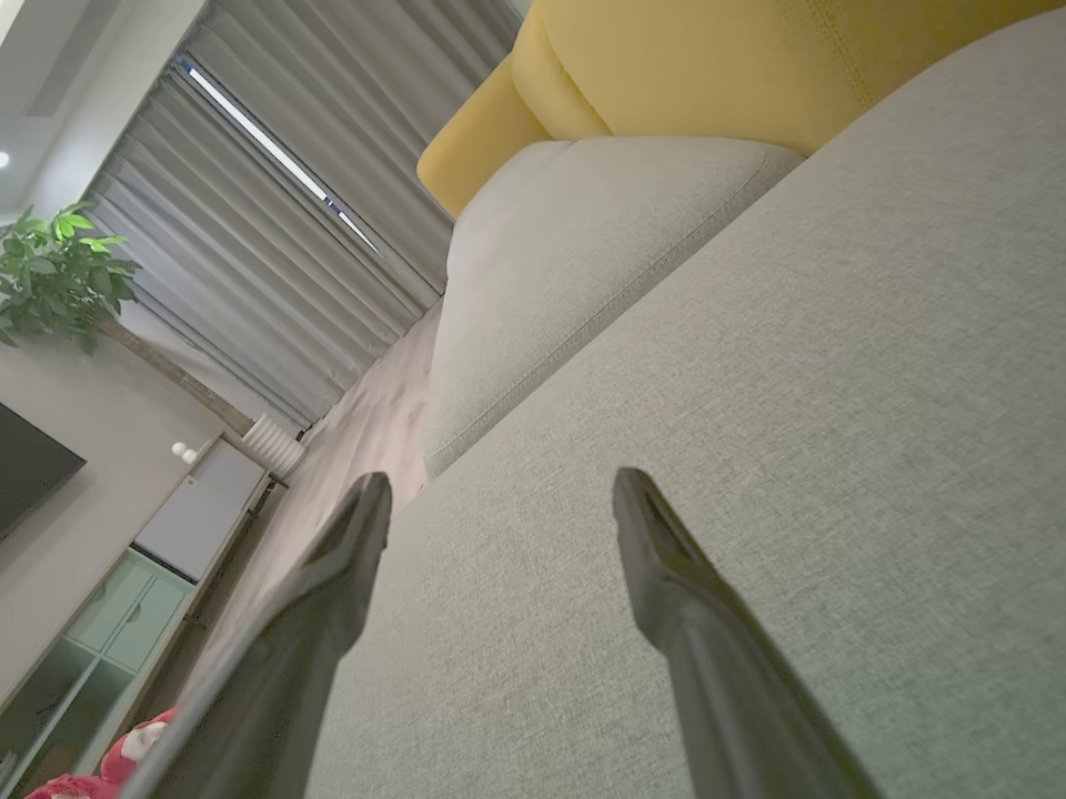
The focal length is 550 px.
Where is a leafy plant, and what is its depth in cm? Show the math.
Pixel: (56, 273)
Opposite edges: (52, 333), (62, 210)
Size in pixels = sqrt((62 - 52)^2 + (333 - 210)^2) = 123 px
Physical size: about 67.5 cm
Depth = focal length * physical size / size in pixels = 550 * 67.5 / 123 = 301.8 cm
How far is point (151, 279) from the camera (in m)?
3.708
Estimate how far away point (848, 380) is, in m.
0.217
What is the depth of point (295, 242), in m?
3.615
